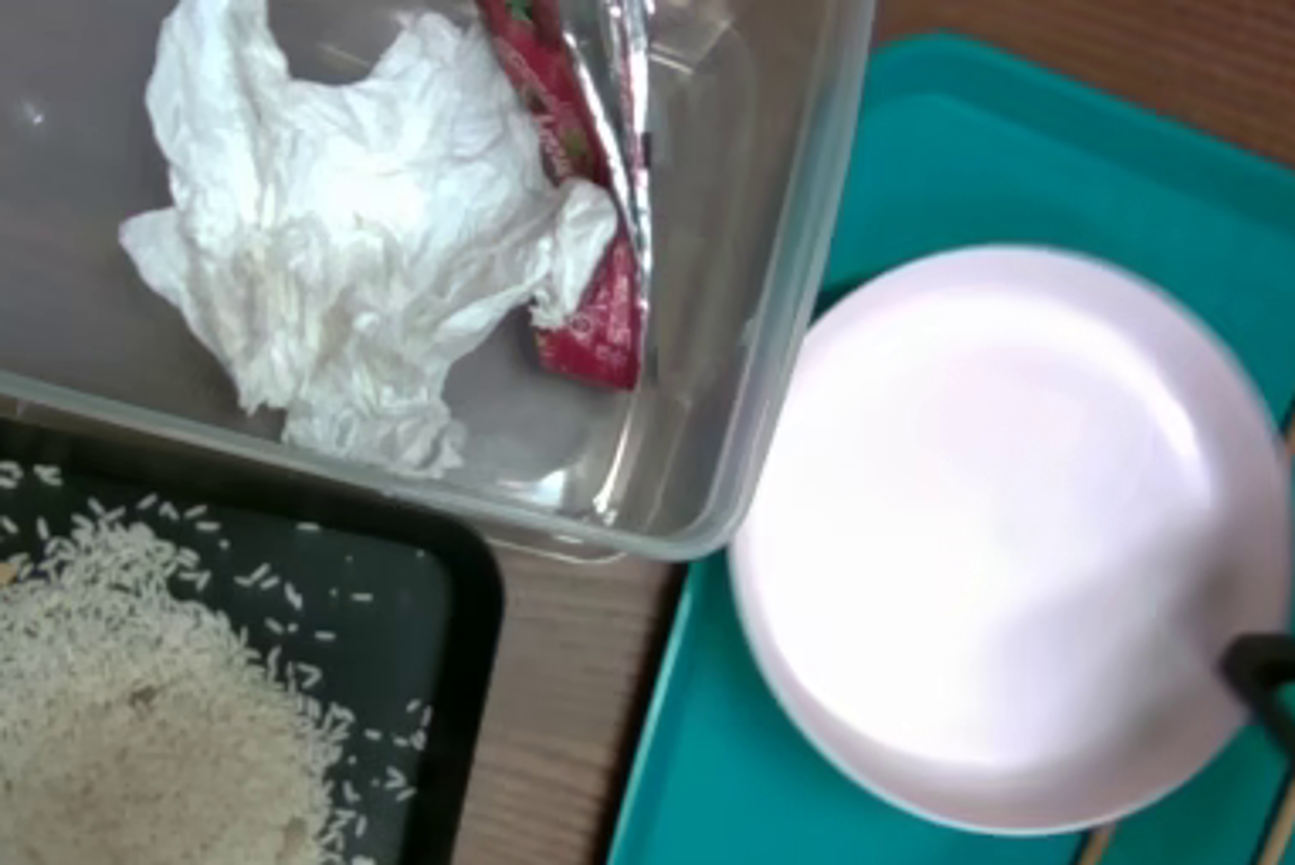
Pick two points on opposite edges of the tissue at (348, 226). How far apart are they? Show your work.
True size: about 12.4 cm
Endpoints: (172, 182), (583, 286)
Size in the image = sqrt((583 - 172)^2 + (286 - 182)^2) = 424 px
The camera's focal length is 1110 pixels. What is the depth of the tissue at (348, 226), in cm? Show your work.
Depth = focal length * true size / size in the image = 1110 * 12.4 / 424 = 32.5 cm
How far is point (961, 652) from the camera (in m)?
0.382
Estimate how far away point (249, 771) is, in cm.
35.2
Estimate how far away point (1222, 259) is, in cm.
41.2
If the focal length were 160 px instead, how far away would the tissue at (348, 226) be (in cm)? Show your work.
Depth = focal length * true size / size in the image = 160 * 12.4 / 424 = 4.7 cm
